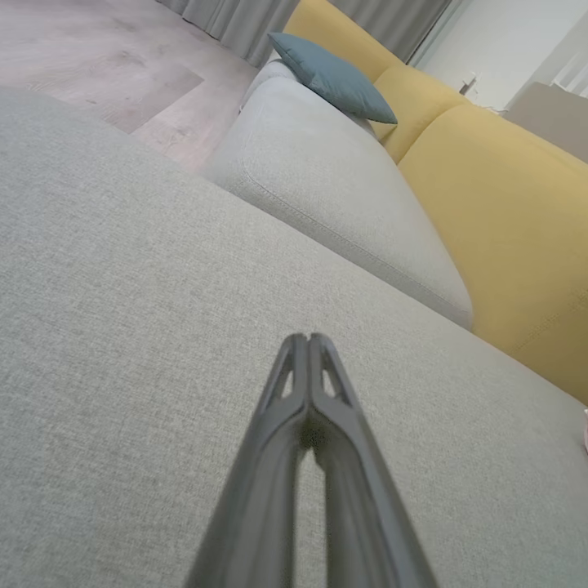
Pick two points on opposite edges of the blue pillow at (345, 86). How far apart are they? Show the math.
Real size ≈ 65.5 cm
Edge pixels: (269, 33), (396, 123)
Size in pixels = √((396 − 269)² + (123 − 33)²) = 156 px
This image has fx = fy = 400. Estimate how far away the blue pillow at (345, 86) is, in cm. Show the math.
Depth = focal length × real size / size in pixels = 400 × 65.5 / 156 = 167.9 cm
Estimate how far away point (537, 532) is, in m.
0.299
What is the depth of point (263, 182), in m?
0.619
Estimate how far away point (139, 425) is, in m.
0.188
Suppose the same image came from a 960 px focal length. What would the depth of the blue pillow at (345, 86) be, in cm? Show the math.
Depth = focal length × real size / size in pixels = 960 × 65.5 / 156 = 403.1 cm
